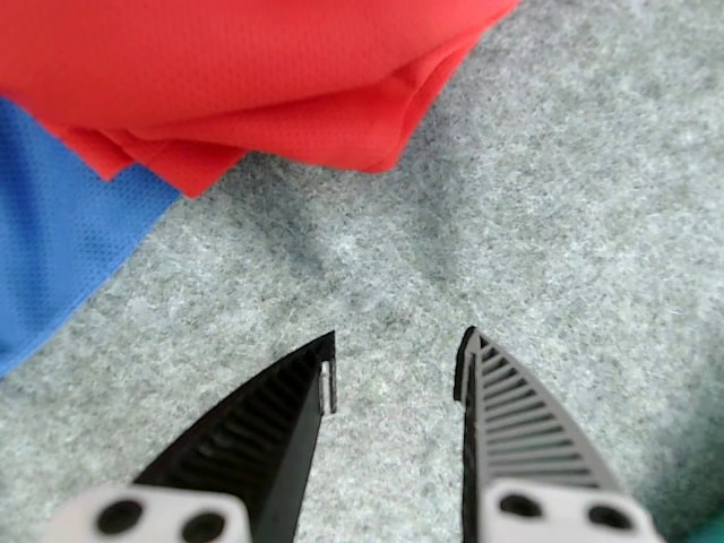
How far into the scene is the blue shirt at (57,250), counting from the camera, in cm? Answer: 11.9 centimetres
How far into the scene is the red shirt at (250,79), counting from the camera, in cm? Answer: 7.7 centimetres
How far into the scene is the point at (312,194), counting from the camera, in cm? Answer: 12.4 centimetres
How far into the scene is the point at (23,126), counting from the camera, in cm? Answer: 11.0 centimetres
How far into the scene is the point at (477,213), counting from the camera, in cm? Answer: 12.8 centimetres
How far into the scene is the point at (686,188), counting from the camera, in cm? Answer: 13.1 centimetres
